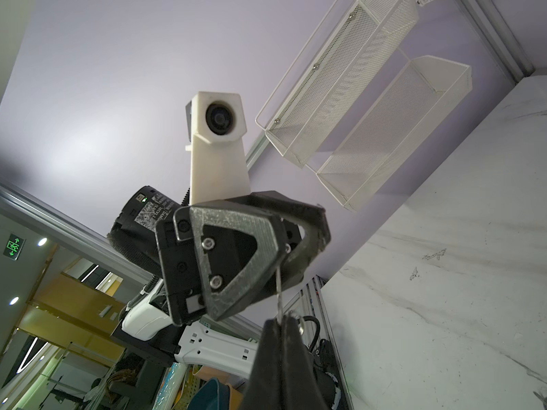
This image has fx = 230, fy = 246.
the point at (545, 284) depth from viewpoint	12.2 inches
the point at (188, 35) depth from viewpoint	19.8 inches
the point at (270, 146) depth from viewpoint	23.3 inches
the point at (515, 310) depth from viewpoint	12.7 inches
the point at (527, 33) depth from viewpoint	18.5 inches
